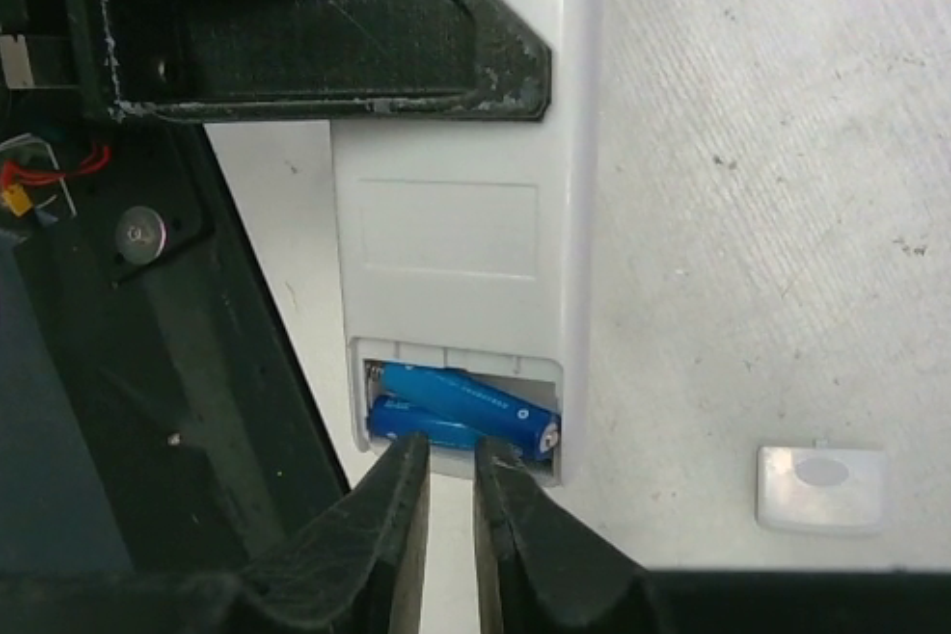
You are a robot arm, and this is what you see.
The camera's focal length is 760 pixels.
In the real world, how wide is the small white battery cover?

5 centimeters

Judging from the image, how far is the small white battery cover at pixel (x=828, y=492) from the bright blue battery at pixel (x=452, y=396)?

21 centimeters

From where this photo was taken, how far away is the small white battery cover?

31 centimeters

